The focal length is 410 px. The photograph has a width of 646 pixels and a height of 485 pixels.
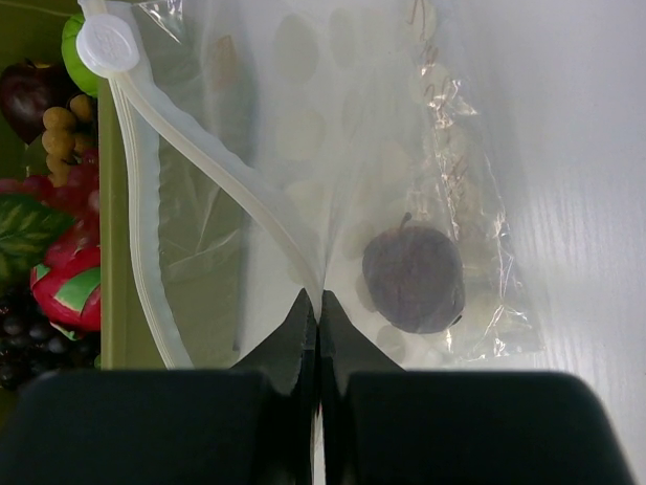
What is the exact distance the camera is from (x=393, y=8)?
0.304m

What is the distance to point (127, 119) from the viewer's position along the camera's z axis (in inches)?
7.73

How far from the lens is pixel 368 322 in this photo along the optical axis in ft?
1.065

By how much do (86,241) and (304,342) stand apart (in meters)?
0.289

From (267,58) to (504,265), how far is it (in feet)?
0.827

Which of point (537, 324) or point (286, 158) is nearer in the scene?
point (537, 324)

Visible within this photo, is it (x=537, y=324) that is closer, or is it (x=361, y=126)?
(x=537, y=324)

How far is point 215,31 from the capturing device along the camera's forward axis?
1.063 feet

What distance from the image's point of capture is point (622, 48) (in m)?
0.249

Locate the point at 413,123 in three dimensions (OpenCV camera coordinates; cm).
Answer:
(6.7, -8.8, 30.4)

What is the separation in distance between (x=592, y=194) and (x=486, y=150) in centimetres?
7.3

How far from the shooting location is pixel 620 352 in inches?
10.56

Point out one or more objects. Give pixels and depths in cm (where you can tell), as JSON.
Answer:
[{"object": "white slider", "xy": [107, 43]}, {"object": "dark purple fruit", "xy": [413, 279], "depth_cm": 25.8}, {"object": "zipper strip", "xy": [140, 211], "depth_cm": 21.4}]

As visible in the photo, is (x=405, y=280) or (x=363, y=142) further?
(x=363, y=142)

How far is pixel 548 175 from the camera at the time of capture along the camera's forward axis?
27.4 cm

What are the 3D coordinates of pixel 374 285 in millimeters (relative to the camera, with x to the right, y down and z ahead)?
(34, 28, 269)

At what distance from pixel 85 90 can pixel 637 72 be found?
0.410 meters

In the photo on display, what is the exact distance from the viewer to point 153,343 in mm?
274
